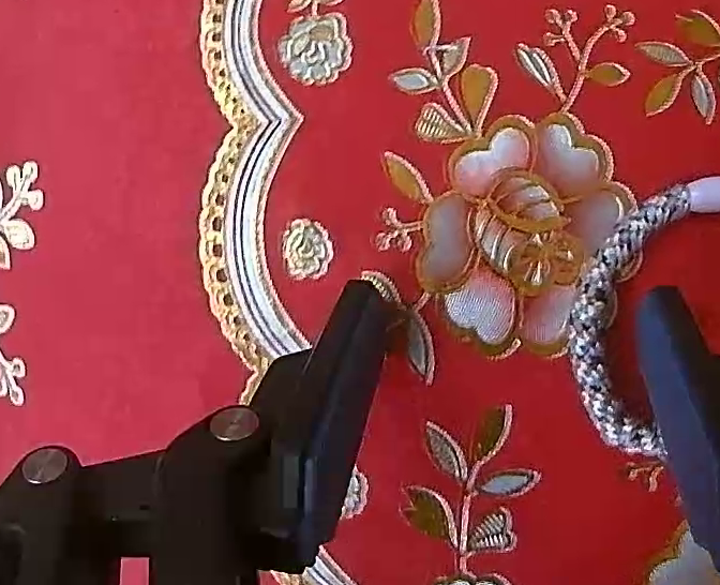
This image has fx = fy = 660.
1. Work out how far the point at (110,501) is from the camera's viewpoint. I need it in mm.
84
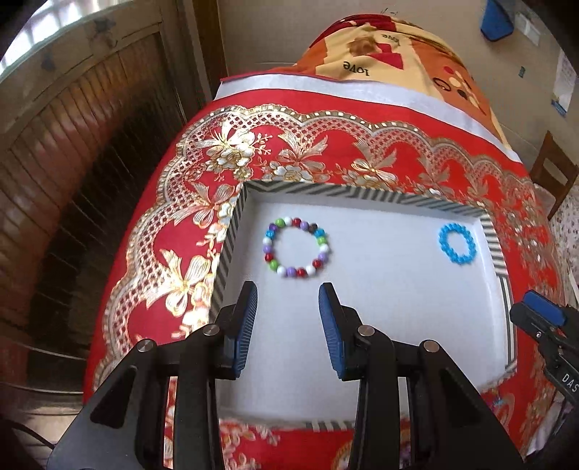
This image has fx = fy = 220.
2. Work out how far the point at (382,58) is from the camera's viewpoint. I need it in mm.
310
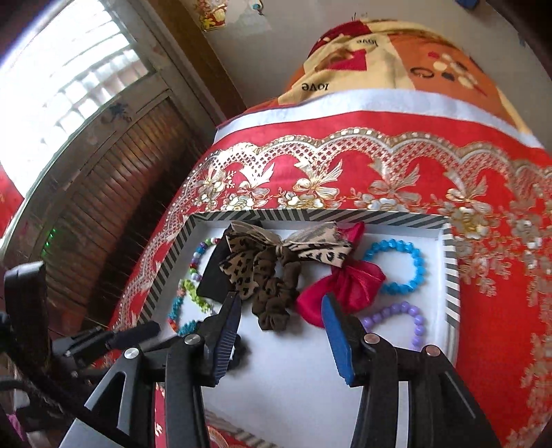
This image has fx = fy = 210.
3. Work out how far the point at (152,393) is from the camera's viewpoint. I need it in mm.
55
